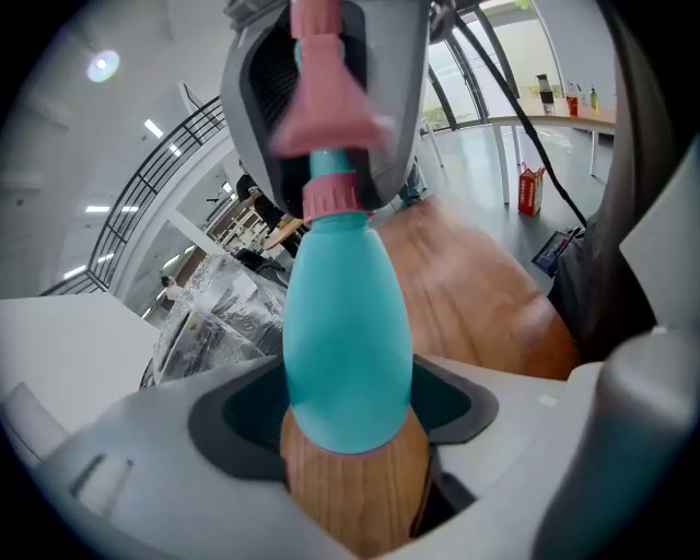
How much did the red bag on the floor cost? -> The photo doesn't show a price for the red bag, so I can't tell.
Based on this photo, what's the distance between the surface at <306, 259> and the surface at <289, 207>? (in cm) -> 2.6 cm.
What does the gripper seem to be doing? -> It seems to be gripping or handling a spray bottle over a wooden surface.
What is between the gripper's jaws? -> a teal spray bottle
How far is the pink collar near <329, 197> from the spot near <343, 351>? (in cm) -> 5.5 cm.
